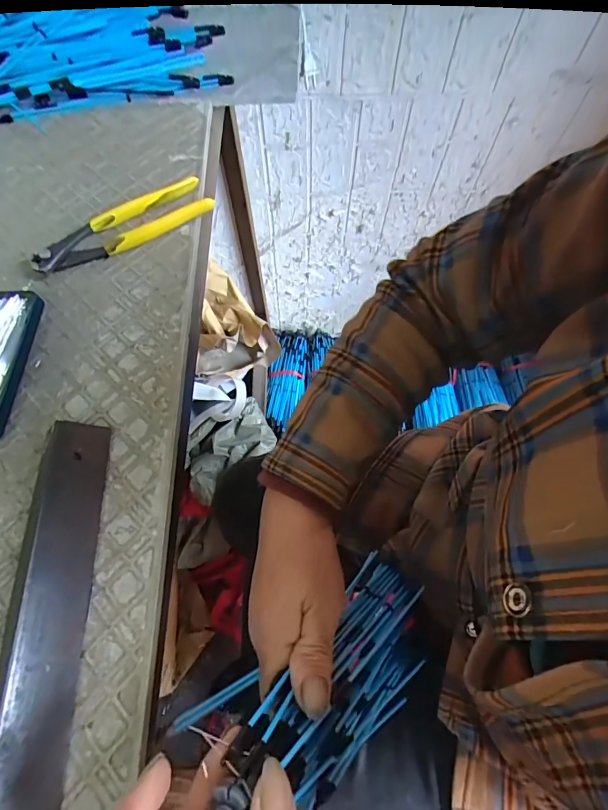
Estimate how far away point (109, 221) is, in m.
0.361
